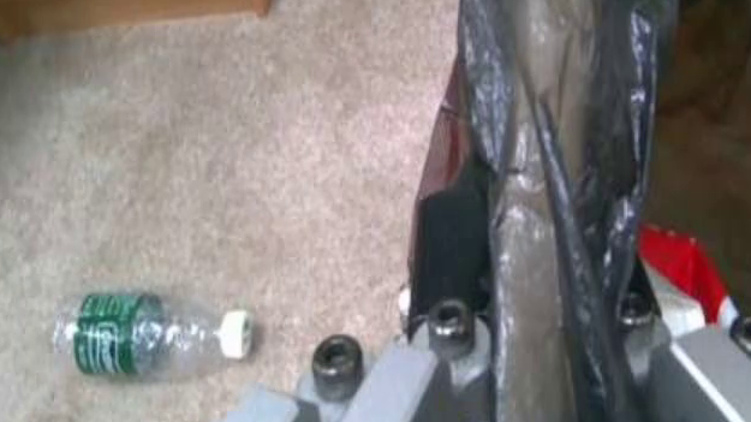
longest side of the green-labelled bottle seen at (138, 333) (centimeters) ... 20.4
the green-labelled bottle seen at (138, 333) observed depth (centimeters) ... 58.0
